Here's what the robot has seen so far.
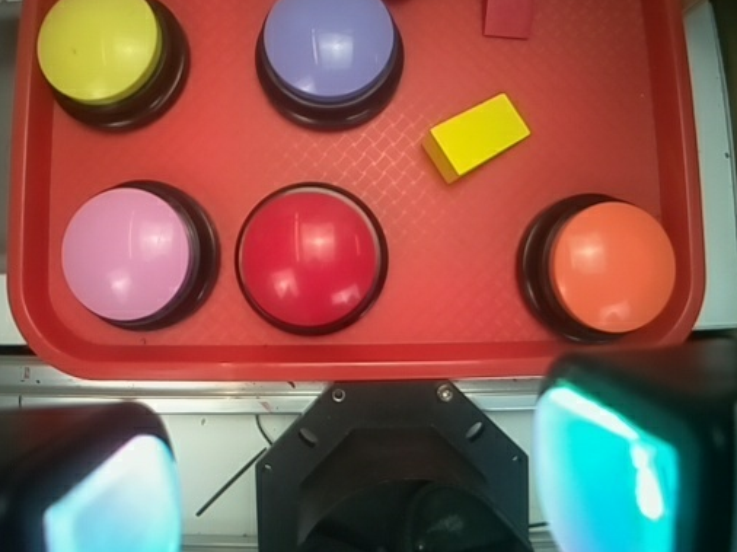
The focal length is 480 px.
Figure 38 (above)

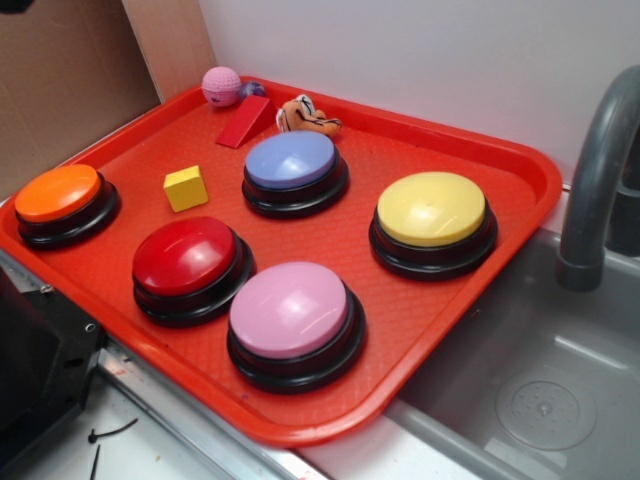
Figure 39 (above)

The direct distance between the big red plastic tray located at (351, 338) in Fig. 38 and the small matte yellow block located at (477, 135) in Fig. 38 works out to 137 millimeters.
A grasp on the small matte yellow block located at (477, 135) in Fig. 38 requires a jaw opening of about 31 millimeters.
